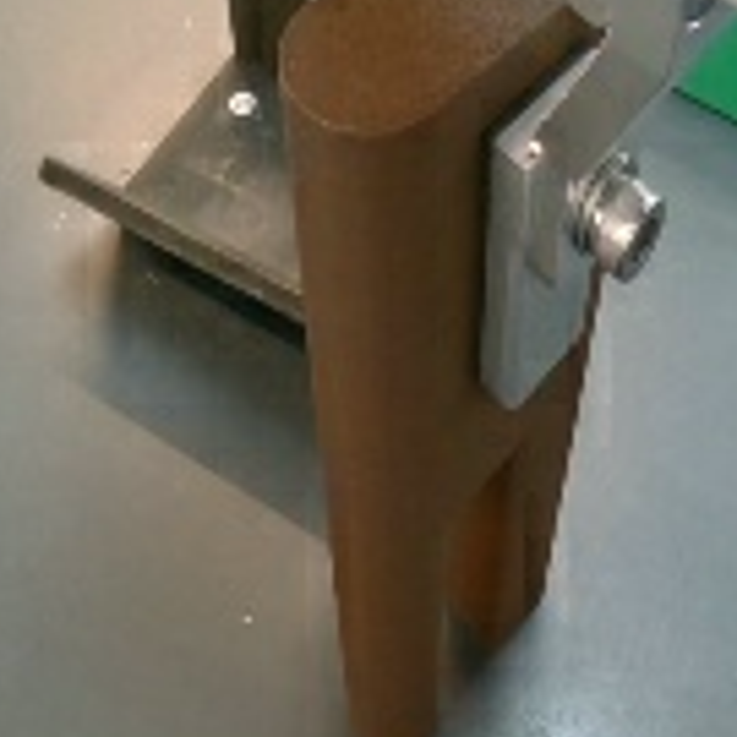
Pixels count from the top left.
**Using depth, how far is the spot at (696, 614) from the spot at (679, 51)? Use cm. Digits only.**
16.3

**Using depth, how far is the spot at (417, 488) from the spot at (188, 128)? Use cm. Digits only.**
21.4

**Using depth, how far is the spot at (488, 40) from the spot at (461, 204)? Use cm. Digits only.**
1.7

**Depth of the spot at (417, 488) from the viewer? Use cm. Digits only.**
14.8

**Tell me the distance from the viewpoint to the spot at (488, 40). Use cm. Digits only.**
11.6

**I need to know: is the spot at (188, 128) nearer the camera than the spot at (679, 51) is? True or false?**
false

